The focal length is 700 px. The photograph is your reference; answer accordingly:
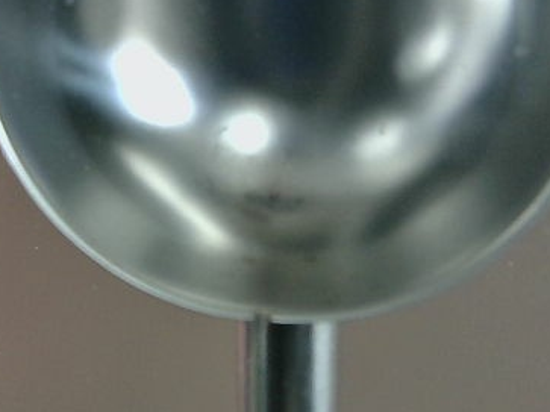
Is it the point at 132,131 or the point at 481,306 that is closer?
the point at 132,131

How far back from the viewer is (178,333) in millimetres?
352

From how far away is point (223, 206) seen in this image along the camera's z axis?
137 millimetres

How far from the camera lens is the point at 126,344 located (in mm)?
355

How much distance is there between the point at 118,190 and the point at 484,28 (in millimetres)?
80

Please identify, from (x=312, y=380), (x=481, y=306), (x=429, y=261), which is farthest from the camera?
(x=481, y=306)

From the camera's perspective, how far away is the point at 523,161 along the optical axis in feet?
0.464

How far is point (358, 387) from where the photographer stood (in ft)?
1.162

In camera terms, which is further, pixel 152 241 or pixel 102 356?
pixel 102 356

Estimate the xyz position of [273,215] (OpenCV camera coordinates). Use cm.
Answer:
(0.0, 0.2, 13.7)

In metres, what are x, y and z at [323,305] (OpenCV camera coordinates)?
(0.008, 0.017, 0.121)

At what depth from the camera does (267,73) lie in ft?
0.458

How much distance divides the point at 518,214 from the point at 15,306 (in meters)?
0.283

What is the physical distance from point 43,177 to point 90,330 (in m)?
0.242

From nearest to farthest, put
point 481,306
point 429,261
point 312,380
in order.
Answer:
point 312,380 → point 429,261 → point 481,306

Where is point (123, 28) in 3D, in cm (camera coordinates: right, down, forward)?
(-3.0, -3.5, 13.6)

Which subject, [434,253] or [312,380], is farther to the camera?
[434,253]

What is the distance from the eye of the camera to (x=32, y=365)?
36.1 cm

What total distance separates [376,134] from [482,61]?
26mm

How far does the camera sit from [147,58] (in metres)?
0.137

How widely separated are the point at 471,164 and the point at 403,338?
0.218m

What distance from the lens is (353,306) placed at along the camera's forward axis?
123 millimetres

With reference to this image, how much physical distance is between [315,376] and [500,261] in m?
0.240
